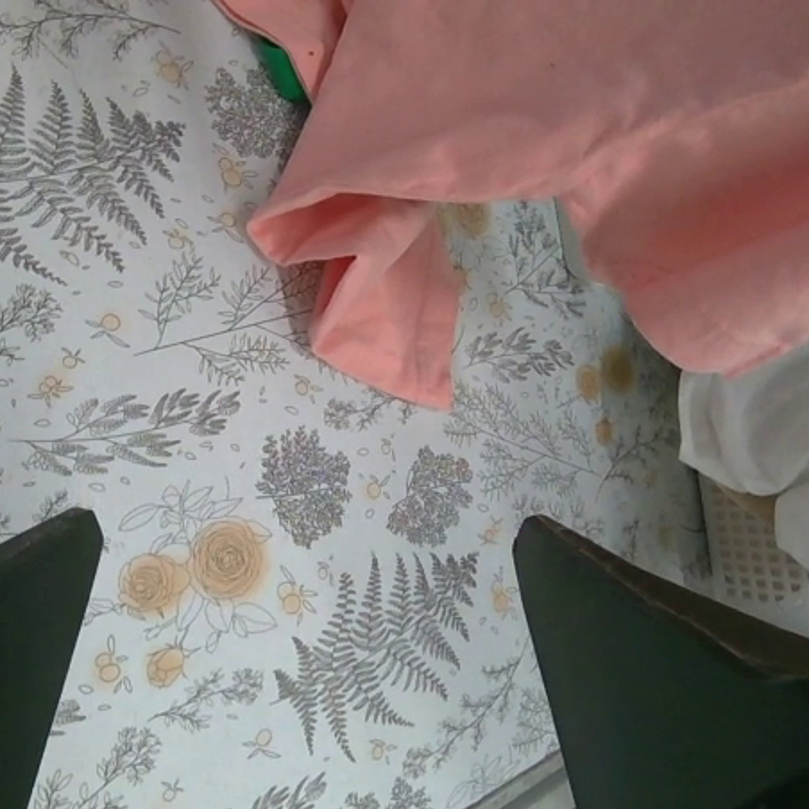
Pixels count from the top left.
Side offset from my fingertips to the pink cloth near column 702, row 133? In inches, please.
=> Estimate: 6.9 inches to the right.
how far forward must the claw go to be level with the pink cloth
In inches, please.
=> 8.5 inches along the approach axis.
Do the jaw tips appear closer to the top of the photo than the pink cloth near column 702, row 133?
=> No.
